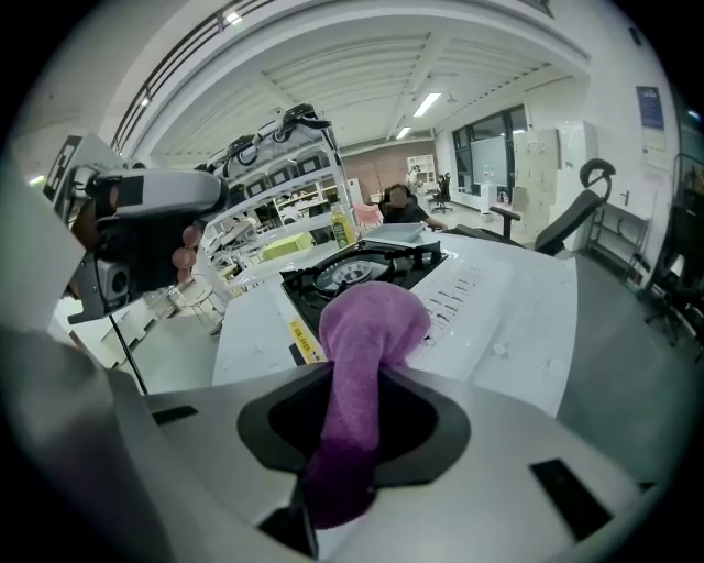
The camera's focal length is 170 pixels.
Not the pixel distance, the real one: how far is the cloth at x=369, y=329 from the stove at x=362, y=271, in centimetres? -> About 17.9 cm apart.
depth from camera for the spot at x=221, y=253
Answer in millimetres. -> About 1642 mm.
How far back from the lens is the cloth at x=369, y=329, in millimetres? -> The depth is 96 mm.
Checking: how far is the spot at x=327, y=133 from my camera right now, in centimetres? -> It's 101.0 cm away.
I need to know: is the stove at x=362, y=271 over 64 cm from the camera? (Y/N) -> N
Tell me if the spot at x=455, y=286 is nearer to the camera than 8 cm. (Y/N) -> N
